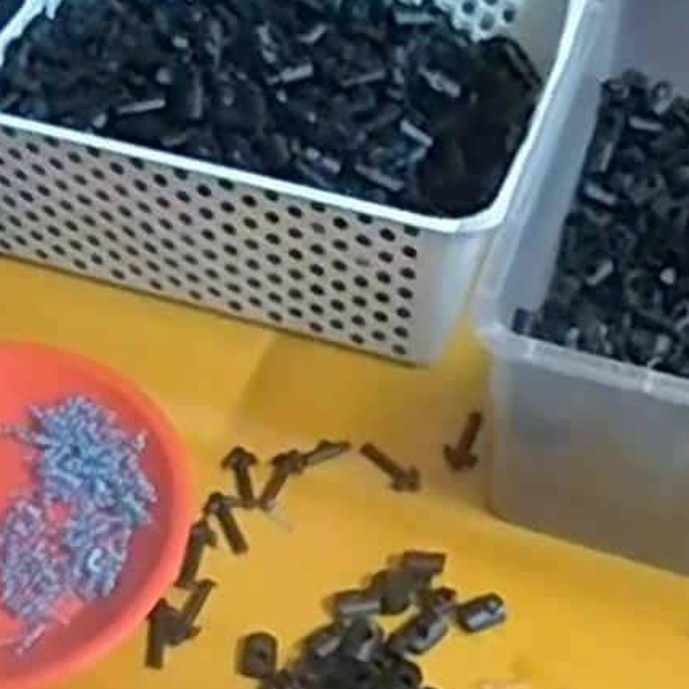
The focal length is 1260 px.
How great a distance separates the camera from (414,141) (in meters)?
0.680

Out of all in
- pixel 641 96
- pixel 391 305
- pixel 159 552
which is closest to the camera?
pixel 159 552

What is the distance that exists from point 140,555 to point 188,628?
0.138 ft

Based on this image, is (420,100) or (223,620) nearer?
(223,620)

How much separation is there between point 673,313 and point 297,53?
0.785 ft

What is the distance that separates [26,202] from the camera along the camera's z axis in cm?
65.8

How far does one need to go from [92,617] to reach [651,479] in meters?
0.256

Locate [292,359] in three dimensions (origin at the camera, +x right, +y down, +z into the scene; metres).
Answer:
(-0.028, 0.009, 0.664)

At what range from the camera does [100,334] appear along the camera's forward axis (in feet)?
2.184

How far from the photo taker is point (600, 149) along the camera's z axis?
2.323ft

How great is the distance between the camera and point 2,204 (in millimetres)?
662

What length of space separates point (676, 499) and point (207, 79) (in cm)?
32.0

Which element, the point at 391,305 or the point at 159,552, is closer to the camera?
the point at 159,552

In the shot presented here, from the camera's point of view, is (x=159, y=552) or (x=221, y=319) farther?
(x=221, y=319)

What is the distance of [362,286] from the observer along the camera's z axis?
0.629 metres

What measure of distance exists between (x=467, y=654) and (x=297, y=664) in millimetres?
76

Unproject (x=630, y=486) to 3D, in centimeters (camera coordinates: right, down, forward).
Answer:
(12.7, 6.4, 57.3)

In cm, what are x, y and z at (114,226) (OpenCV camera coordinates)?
(-11.8, -5.9, 65.4)

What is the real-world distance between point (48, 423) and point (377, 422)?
16.3 cm

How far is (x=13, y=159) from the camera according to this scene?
0.633 meters

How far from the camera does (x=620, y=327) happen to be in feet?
2.153

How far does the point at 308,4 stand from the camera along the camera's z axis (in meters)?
0.720

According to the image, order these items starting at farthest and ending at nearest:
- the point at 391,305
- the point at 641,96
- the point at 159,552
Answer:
the point at 641,96, the point at 391,305, the point at 159,552
